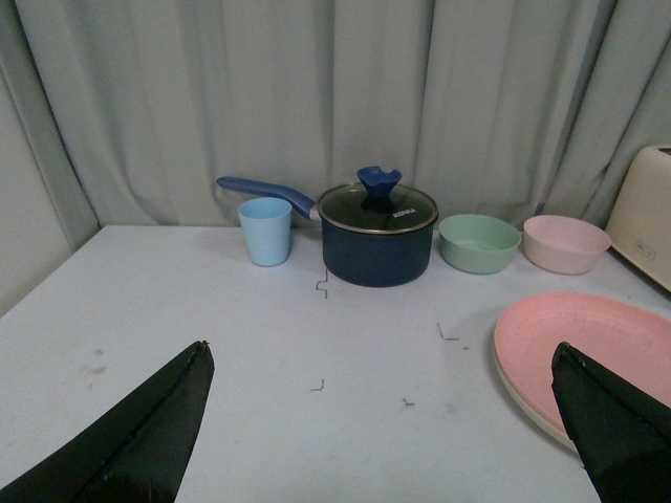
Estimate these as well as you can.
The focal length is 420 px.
Operator: I'm checking: point [190, 309] further than 800 millimetres from the camera? (yes/no)
Robot: no
Operator: What's the depth of point [186, 358] in this frame?
Robot: 90 millimetres
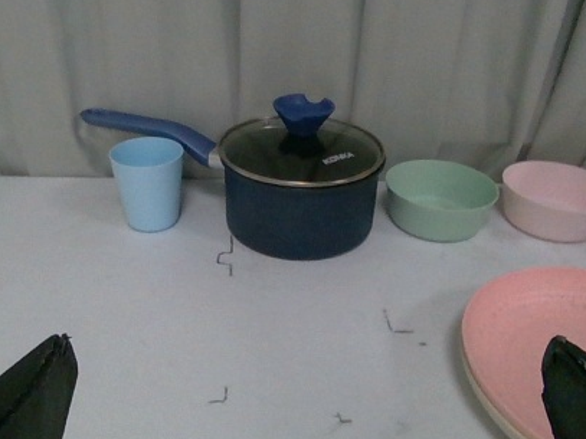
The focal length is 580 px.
Operator: I'm checking: point [563, 241] further than 1000 millimetres from the camera? (yes/no)
Robot: no
Operator: What's the depth of point [357, 95] in this frame?
Robot: 646 millimetres
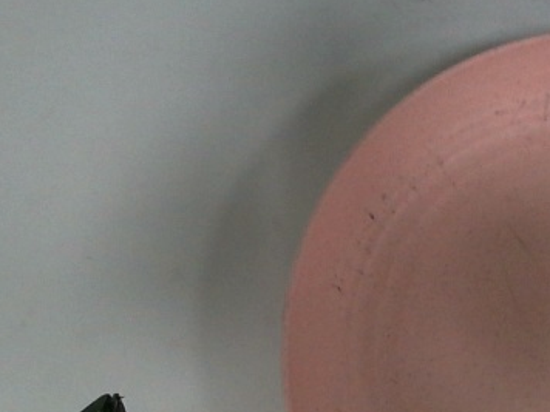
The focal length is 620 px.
Operator: I'm checking: point [368, 403] further than 91 millimetres from the camera? (yes/no)
Robot: yes
Operator: What's the depth of point [302, 406] in this frame?
Robot: 198 millimetres
